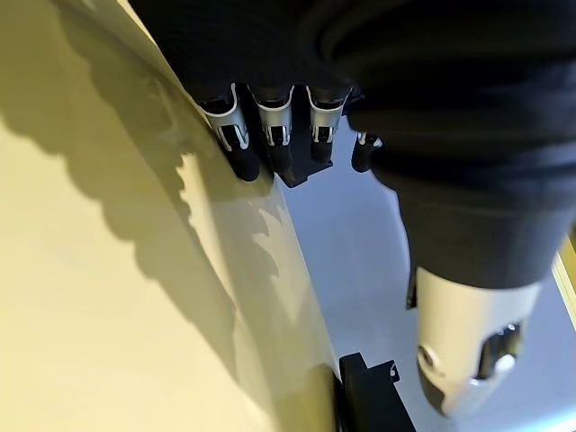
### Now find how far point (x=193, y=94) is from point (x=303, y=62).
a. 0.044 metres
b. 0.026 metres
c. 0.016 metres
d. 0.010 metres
a

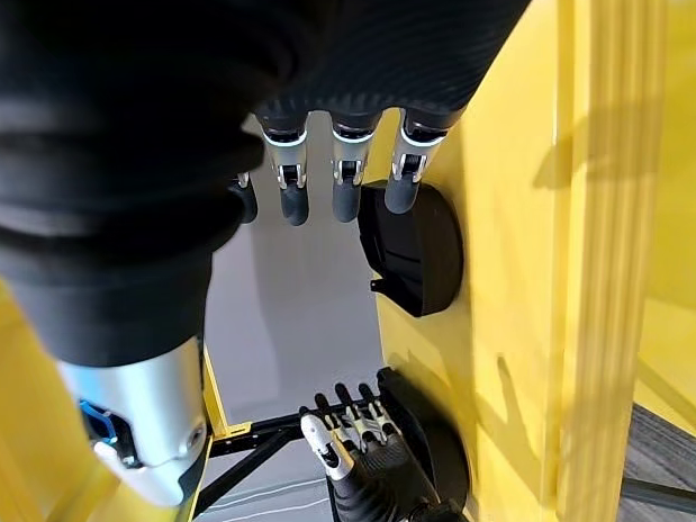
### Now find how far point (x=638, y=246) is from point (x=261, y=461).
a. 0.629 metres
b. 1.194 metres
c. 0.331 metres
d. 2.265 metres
a

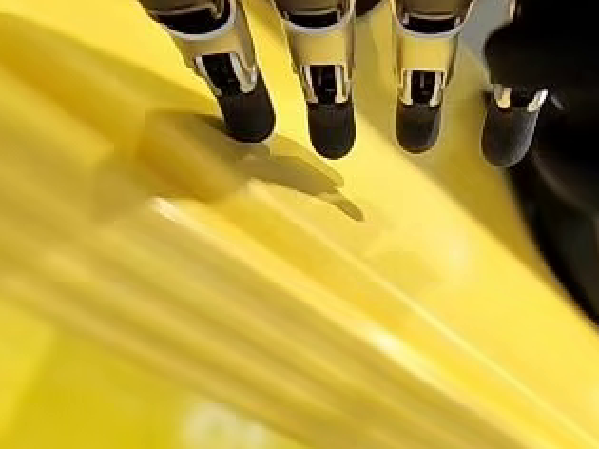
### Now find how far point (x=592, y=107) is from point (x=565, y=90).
0.004 metres.

